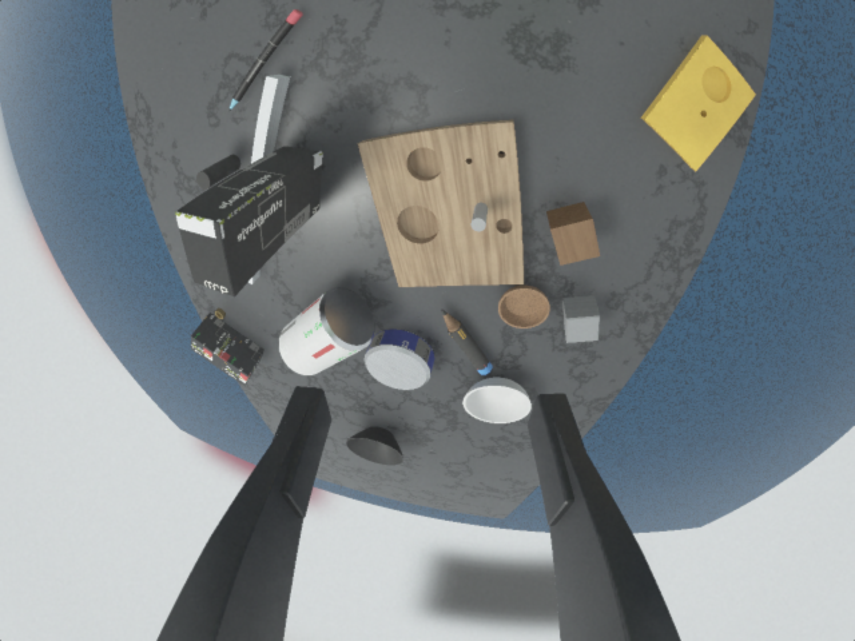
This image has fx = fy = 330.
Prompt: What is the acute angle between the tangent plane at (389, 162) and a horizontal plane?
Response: Roughly 0 degrees

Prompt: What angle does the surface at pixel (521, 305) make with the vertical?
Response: Roughly 90 degrees

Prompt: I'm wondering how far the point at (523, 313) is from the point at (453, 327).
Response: Roughly 77 millimeters

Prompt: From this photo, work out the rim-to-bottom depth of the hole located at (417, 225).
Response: Roughly 10 millimeters

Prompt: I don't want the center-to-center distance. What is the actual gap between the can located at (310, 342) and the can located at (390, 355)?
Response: Roughly 14 millimeters

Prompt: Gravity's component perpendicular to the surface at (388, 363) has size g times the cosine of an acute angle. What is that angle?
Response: Roughly 0 degrees

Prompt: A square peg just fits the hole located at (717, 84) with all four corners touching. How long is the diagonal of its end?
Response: Roughly 30 millimeters

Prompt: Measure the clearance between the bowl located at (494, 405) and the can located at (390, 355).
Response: Roughly 52 millimeters

